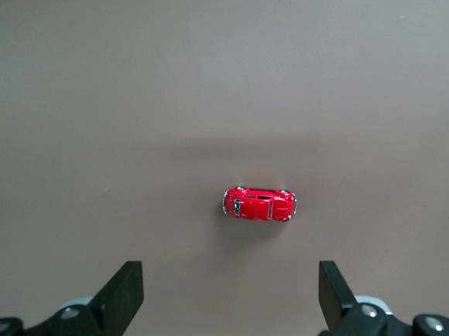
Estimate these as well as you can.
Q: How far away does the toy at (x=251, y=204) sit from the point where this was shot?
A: 44.2 centimetres
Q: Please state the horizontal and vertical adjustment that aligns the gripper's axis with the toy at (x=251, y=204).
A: 1.3 centimetres to the right, then 3.6 centimetres down
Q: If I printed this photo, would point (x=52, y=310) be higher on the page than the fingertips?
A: no
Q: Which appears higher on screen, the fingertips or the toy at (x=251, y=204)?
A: the toy at (x=251, y=204)
